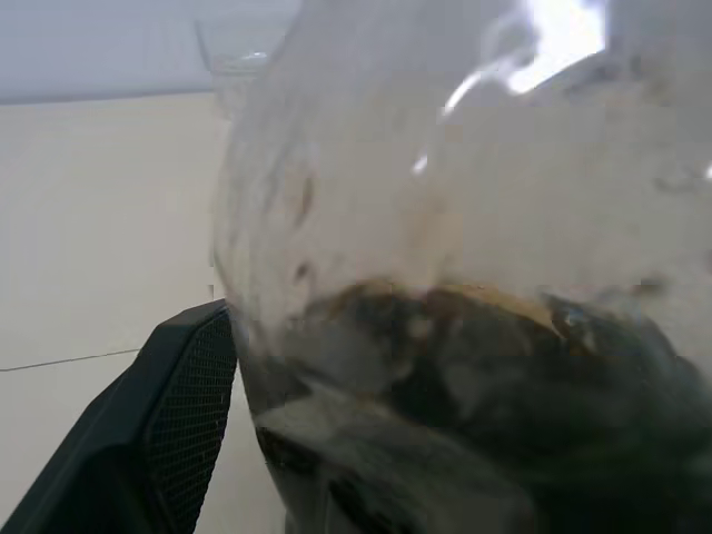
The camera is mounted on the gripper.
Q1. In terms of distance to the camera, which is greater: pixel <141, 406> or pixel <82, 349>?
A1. Pixel <82, 349>

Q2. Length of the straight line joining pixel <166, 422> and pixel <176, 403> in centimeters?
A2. 0.4 cm

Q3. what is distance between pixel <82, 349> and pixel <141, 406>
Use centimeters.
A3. 14.3 cm

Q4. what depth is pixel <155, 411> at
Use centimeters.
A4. 6.2 cm

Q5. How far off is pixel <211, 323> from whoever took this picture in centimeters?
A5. 8.1 cm

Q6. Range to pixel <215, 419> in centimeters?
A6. 8.0 cm

